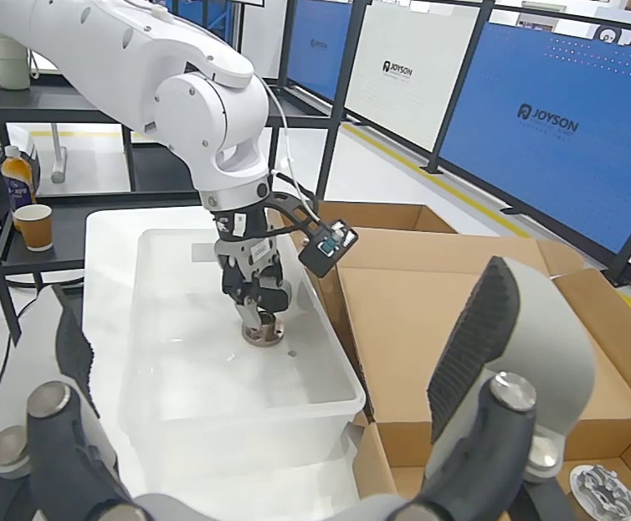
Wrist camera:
Operator: Tell me how far into the scene the point at column 469, row 41 sits, measured from the camera. (in centimetres) Digits only.
Robot: 258
Operator: Which is the more faraway one, the point at column 129, row 106 or the point at column 317, row 380?
Robot: point at column 317, row 380
Operator: State how much farther from the camera the point at column 422, row 87 is than the point at column 192, row 117. (in centimetres) Digits only.
Robot: 270
Operator: Estimate the distance from the camera to the point at column 137, row 85. (in centimetres) Digits only.
Robot: 34
